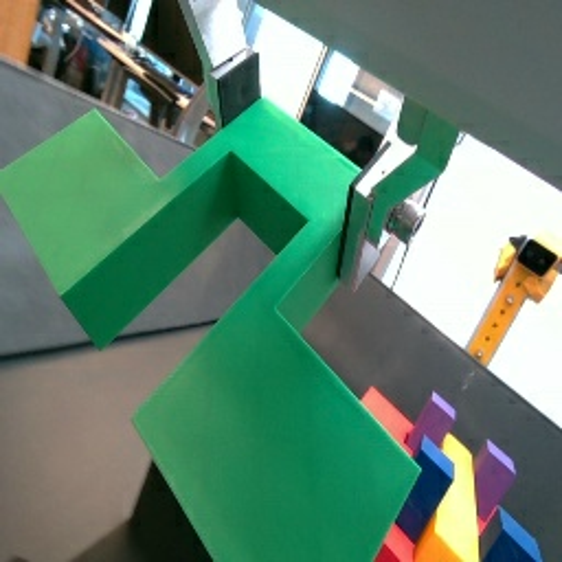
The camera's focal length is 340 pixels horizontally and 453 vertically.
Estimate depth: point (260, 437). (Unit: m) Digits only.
0.086
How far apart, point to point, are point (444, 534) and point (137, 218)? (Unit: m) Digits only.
0.295
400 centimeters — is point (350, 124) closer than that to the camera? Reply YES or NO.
YES
